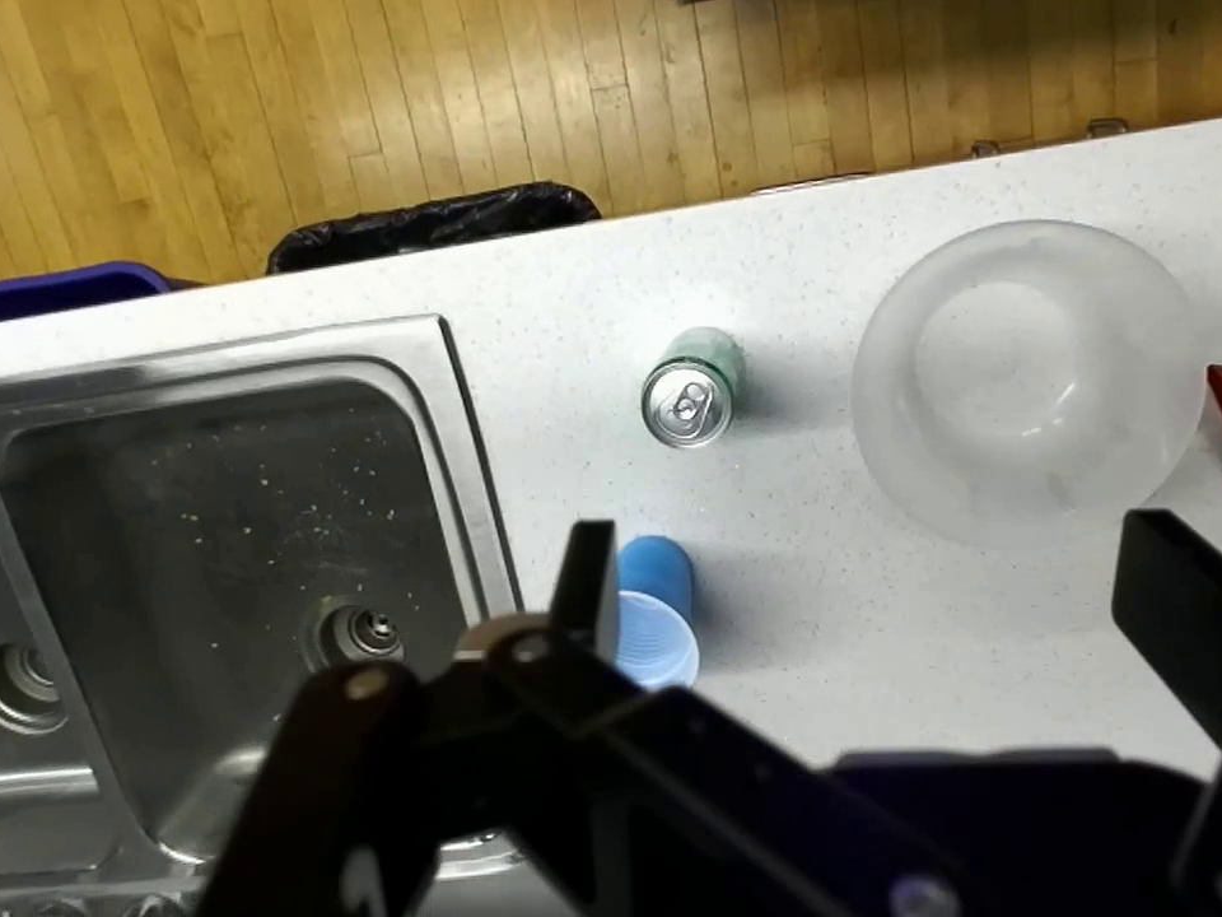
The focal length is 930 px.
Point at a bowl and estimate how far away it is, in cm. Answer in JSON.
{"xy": [1021, 383], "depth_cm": 62.6}
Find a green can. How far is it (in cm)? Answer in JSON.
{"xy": [694, 383], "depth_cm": 54.2}
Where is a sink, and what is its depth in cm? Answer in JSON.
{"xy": [461, 502], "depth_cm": 69.7}
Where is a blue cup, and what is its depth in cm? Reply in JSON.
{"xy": [657, 613], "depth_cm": 58.0}
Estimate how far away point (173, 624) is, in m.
0.811
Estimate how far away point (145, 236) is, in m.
1.575
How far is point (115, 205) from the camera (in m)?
1.563
